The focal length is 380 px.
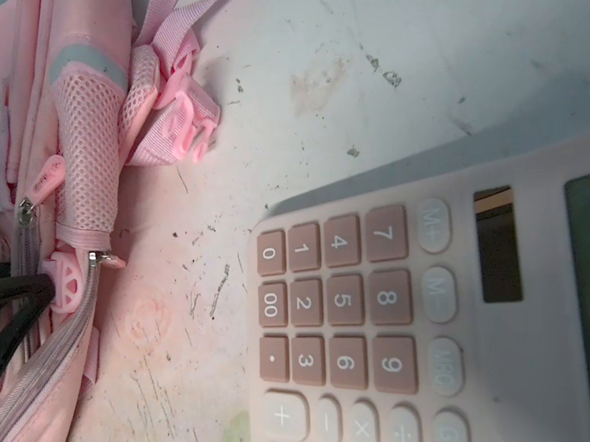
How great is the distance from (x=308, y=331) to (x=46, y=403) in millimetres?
154

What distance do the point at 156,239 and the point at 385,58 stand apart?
0.488 feet

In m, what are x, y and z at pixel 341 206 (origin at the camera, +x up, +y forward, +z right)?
(0.004, 0.156, 0.018)

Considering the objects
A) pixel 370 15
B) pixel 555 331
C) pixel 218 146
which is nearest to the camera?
pixel 555 331

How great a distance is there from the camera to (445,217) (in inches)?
5.26

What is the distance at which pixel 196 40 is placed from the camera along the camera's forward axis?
0.231 meters

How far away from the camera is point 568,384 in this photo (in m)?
0.108

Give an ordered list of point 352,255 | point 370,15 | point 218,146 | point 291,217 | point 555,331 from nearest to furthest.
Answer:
point 555,331
point 352,255
point 291,217
point 370,15
point 218,146

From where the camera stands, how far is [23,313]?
0.176 meters

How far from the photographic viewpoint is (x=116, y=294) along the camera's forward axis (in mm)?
227

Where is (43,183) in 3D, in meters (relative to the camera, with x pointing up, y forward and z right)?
(0.019, 0.194, -0.138)

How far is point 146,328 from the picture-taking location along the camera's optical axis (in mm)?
211

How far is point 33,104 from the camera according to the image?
0.212 m

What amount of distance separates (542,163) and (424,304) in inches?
2.00

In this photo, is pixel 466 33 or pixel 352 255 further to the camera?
pixel 466 33

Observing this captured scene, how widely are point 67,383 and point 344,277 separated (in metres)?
0.168

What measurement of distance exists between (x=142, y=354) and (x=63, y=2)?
0.186 metres

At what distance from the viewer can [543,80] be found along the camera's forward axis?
15.5cm

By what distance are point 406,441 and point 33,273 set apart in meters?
0.198

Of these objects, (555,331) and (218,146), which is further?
(218,146)

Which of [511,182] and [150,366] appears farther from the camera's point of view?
[150,366]

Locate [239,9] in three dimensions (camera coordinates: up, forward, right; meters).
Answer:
(0.110, 0.225, -0.032)

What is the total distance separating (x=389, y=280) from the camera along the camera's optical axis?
0.454 feet
